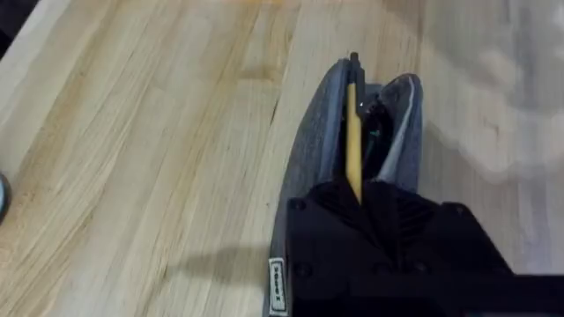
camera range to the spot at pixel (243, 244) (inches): 10.8
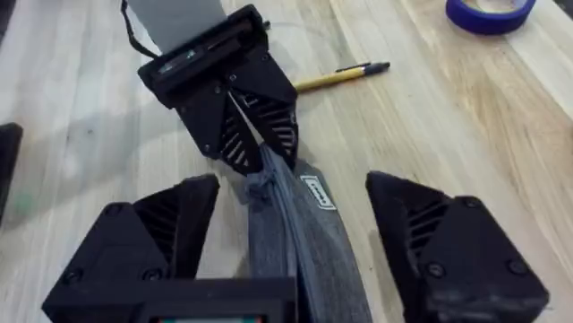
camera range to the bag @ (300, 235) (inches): 8.4
